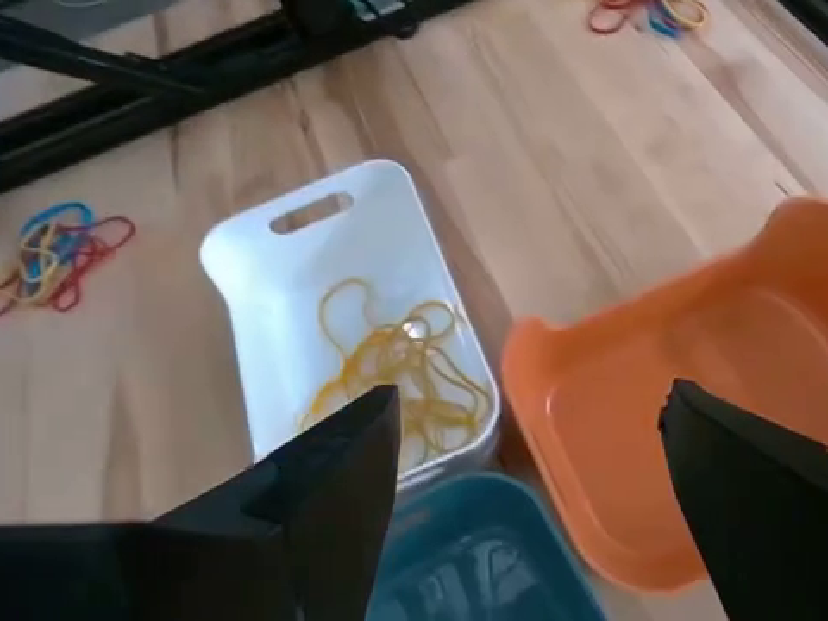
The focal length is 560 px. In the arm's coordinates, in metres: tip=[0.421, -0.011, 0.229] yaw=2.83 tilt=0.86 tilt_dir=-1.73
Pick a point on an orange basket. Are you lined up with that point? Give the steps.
Orange basket: pixel (768, 388)
Spot straight below the gripper: (575, 521)
Error right in the picture ~ 0.116 m
Error up in the picture ~ 0.080 m
Picture right, in the arm's axes = (cos(yaw), sin(yaw)) = (cos(2.83), sin(2.83)) = (-0.952, 0.307)
Picture up, in the arm's axes = (-sin(yaw), cos(yaw)) = (-0.307, -0.952)
Move = error right * picture right + error up * picture up = 0.116 * (-0.952, 0.307) + 0.080 * (-0.307, -0.952) = (-0.135, -0.041) m
New position = tip + move = (0.421, -0.011) + (-0.135, -0.041) = (0.286, -0.052) m
Distance to move = sqrt((-0.135)**2 + (-0.041)**2) = 0.141 m
Lined up (within 0.02 m)? 0.141 >= 0.02, so no
